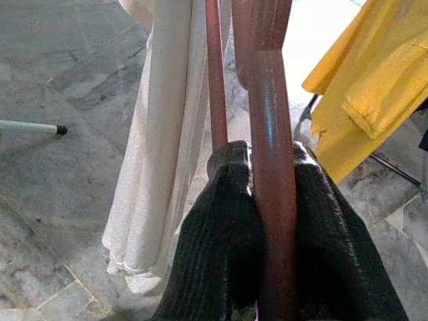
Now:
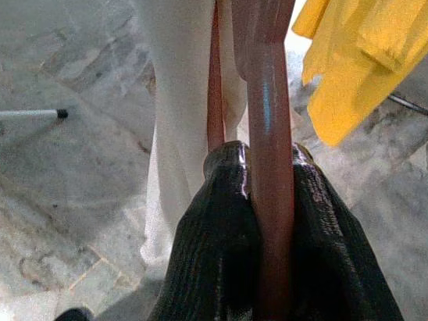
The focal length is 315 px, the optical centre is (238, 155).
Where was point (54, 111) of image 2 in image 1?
[54, 126]
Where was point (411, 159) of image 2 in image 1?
[389, 219]
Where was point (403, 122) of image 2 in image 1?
[384, 182]
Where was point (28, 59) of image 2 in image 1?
[38, 73]
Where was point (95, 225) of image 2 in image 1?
[75, 245]
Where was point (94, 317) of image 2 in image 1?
out of view
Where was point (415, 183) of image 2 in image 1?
[391, 243]
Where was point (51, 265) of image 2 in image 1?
[23, 281]
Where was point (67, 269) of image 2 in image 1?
[38, 287]
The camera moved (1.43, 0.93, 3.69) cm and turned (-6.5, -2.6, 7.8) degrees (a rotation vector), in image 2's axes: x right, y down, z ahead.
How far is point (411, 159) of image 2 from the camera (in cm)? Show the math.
In image 1: (389, 219)
Lens distortion: small
Without the rotation = (389, 219) rotated by (6.5, 2.6, -7.8) degrees = (410, 162)
Disparity in y = 162 - 159 = 3 px, too small to triangulate
Depth: about 98.7 cm
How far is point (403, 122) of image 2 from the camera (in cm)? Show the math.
In image 1: (384, 182)
Lens distortion: small
Without the rotation = (384, 182) rotated by (6.5, 2.6, -7.8) degrees = (402, 125)
Disparity in y = 125 - 122 = 3 px, too small to triangulate
Depth: about 107.7 cm
